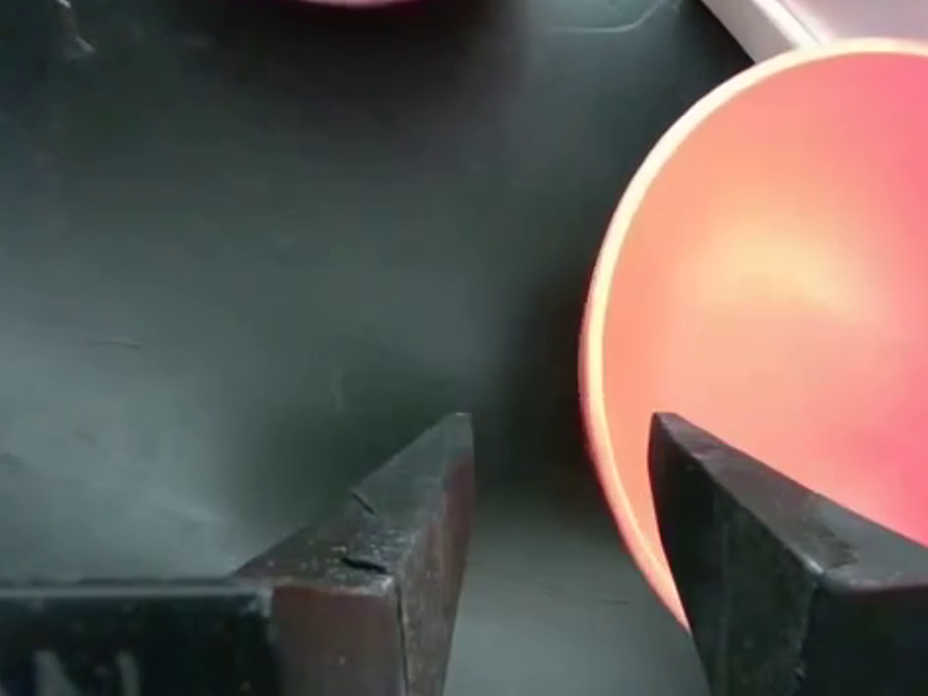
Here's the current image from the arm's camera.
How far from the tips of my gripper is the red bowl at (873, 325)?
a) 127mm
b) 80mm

a) 127mm

